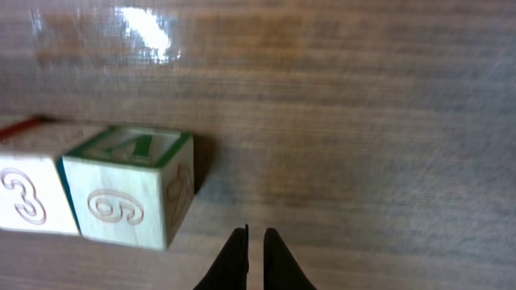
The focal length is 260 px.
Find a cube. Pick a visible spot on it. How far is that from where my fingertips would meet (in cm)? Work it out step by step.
Where the fingertips would meet: pixel (254, 240), depth ≈ 9.5 cm
Cube: pixel (130, 168), depth ≈ 7.3 cm
Ahead = object depth - fingertip depth = 7.3 - 9.5 = -2.2 cm
Right of the fingertips ≈ -3.5 cm
Down from the fingertips ≈ -2.8 cm
Total distance = √(ahead² + right² + down²) = √((-2.2)² + (-3.5)² + (-2.8)²) = 5.0 cm
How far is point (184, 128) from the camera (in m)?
0.097
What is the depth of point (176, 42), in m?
0.084
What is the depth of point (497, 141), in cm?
8.7
